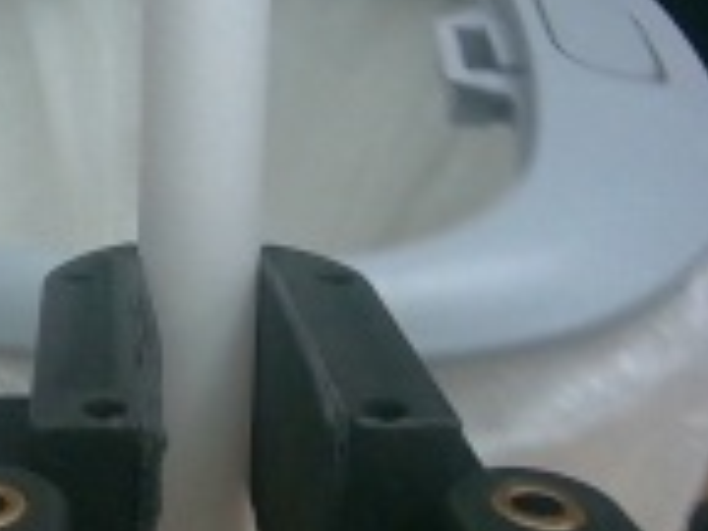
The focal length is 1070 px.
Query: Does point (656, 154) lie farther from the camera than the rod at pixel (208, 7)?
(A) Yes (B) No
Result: (A) Yes
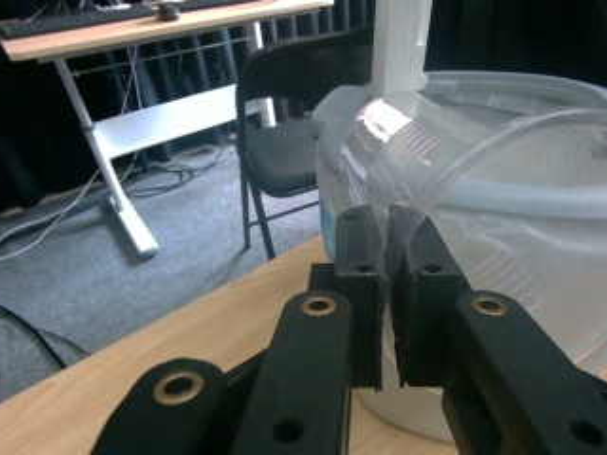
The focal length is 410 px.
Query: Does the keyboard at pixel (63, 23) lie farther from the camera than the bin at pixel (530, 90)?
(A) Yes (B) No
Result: (A) Yes
